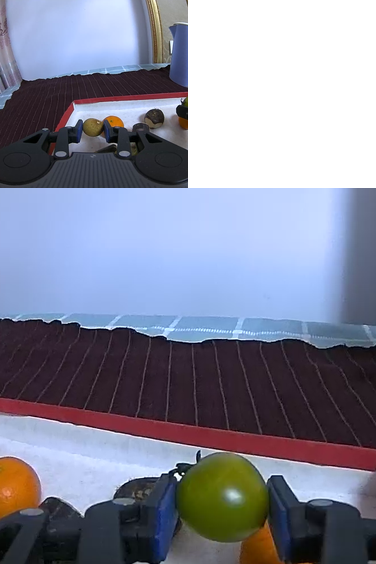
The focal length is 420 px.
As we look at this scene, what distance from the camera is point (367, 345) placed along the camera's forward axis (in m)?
0.49

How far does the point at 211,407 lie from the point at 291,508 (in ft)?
0.85

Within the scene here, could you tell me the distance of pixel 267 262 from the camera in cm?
77.8

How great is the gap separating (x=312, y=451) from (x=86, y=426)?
15.0 cm

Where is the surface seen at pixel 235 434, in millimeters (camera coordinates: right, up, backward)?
(29, -36, -256)

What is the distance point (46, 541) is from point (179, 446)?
0.18 m

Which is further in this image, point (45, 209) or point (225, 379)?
point (45, 209)

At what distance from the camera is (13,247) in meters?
0.95

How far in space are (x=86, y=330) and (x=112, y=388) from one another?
0.19 metres

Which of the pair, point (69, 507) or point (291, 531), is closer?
point (291, 531)

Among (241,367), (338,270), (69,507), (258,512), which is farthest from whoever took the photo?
(338,270)

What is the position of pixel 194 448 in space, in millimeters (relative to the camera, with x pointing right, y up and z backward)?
(4, -46, -264)

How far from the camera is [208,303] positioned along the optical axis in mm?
852

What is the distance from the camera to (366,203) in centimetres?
66.8

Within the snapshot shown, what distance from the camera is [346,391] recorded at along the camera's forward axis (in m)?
0.38

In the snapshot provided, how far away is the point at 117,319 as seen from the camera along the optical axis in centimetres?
61.7

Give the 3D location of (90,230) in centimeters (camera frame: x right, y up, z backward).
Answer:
(-21.8, 31.6, -87.1)

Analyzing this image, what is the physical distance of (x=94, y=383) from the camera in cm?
41.0

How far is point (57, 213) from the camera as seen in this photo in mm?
878

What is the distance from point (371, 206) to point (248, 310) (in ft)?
1.05

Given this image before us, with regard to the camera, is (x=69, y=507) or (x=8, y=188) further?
(x=8, y=188)

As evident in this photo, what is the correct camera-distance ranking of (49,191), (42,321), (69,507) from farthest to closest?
(49,191), (42,321), (69,507)

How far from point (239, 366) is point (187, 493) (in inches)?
12.18
